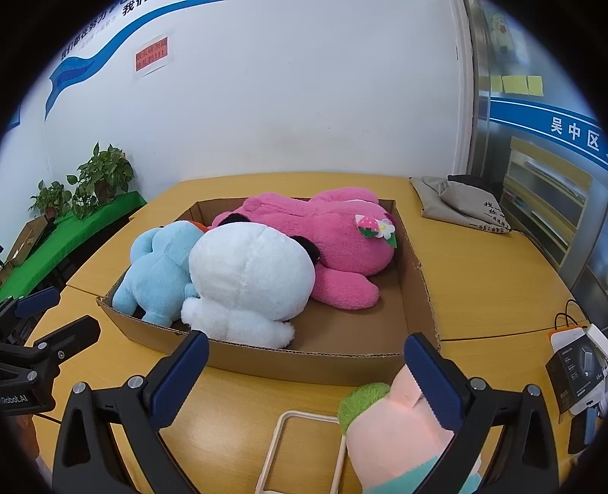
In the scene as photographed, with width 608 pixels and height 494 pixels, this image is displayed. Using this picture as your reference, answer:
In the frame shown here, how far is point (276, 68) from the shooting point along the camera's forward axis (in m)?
0.680

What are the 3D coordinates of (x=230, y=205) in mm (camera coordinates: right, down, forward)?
(-168, -130, 496)

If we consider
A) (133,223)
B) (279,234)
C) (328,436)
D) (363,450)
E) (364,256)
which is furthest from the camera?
(133,223)

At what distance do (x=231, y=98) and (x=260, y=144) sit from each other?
250 millimetres

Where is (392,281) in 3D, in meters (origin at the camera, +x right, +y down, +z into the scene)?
(0.147, 0.030, 0.376)

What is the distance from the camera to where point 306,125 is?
82.5cm

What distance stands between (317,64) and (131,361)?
1038 millimetres

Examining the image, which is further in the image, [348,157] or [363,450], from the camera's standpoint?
[348,157]

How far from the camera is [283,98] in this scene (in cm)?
76.2

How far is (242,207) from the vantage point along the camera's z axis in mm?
379

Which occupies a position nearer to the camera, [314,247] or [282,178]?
[314,247]

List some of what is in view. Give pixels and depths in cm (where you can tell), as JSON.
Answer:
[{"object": "black packaged box", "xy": [573, 372]}, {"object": "shallow cardboard box", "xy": [304, 360], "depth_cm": 20.5}, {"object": "grey cloth bag", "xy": [456, 201], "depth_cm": 55.9}]

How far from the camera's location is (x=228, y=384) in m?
0.250

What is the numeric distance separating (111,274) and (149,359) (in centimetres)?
32.2

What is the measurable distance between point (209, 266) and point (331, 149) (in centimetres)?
81.6

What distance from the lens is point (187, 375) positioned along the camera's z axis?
0.081 metres

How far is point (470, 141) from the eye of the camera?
2.345 feet

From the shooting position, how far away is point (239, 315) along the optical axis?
0.792 feet
